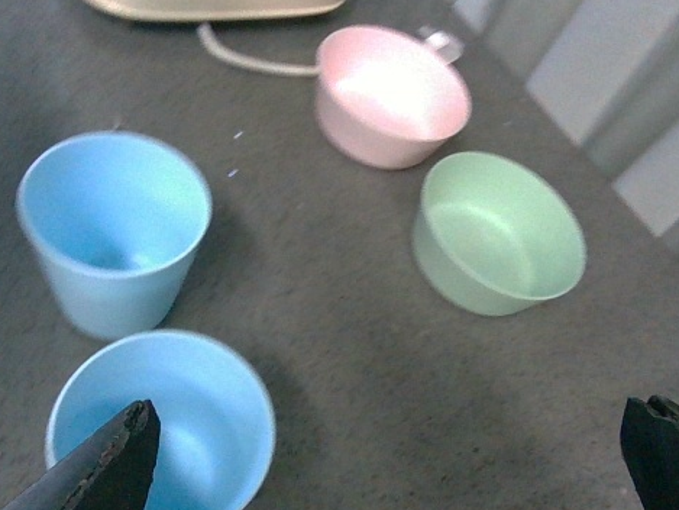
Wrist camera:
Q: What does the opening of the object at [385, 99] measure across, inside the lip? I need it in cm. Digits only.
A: 11.3
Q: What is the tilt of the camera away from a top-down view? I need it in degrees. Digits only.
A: 40
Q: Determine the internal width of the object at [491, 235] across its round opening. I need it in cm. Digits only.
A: 11.5
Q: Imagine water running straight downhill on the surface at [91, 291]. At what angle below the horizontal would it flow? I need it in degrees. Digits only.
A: 82
